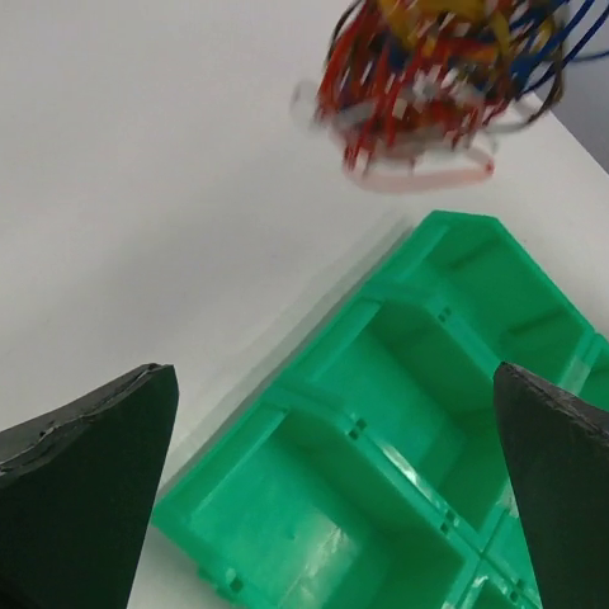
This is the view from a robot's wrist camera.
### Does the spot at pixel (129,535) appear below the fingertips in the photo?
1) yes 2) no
1

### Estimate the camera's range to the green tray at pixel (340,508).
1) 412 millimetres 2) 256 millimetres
1

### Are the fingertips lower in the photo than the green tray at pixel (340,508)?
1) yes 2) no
2

